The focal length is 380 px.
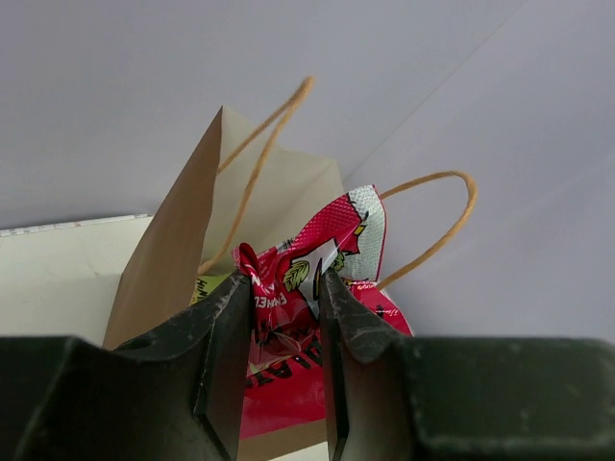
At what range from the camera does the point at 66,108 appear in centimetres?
31.9

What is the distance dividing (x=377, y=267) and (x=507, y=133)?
0.547m

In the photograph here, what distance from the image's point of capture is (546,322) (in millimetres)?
580

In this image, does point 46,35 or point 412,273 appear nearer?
point 46,35

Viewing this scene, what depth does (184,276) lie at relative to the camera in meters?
0.208

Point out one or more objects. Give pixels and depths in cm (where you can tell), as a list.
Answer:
- green packet [208, 285]
- crumpled red packet [288, 379]: 14.9 cm

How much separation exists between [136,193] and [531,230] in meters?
0.571

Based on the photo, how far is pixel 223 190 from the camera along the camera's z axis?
1.064 ft

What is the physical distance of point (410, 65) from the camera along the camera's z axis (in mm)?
535

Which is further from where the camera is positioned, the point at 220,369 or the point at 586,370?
the point at 220,369

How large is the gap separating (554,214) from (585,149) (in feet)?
0.319

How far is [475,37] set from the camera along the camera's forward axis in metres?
0.557

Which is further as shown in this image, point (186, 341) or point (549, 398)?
point (186, 341)

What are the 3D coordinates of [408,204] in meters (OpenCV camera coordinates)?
(0.202, -0.056, 0.701)

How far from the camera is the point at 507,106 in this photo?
568 mm

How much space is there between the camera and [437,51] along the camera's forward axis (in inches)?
21.22

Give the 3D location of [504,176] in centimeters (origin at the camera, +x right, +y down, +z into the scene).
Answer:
(32.0, -9.1, 58.7)

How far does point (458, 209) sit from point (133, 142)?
51.3 centimetres
